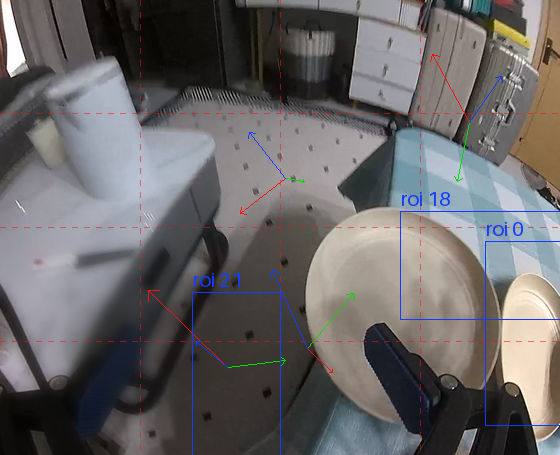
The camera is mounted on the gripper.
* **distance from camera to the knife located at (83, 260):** 31.2 centimeters.
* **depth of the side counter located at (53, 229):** 34.5 centimeters.
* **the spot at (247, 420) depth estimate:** 45.4 centimeters.
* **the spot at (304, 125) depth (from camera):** 120.2 centimeters.
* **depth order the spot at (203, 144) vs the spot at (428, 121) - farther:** The spot at (428, 121).
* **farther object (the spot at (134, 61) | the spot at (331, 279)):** The spot at (134, 61).
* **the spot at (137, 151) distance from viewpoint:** 38.8 centimeters.
